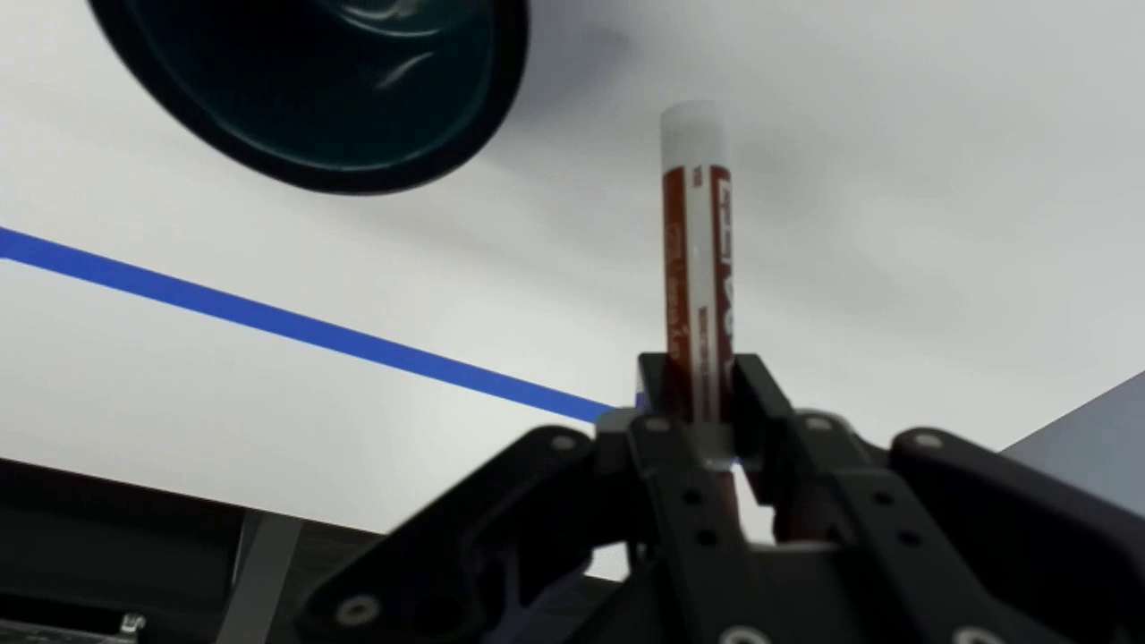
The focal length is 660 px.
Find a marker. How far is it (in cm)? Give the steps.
Location: (697, 260)
Edges: (694, 102), (703, 422)
Size in the image = √((703 - 694)² + (422 - 102)²) = 320 px
Actual size ≈ 8.3 cm
Depth = focal length · actual size / size in the image = 660 · 8.3 / 320 = 17.1 cm
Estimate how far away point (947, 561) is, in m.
0.083
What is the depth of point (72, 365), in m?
0.410
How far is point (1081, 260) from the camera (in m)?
0.324
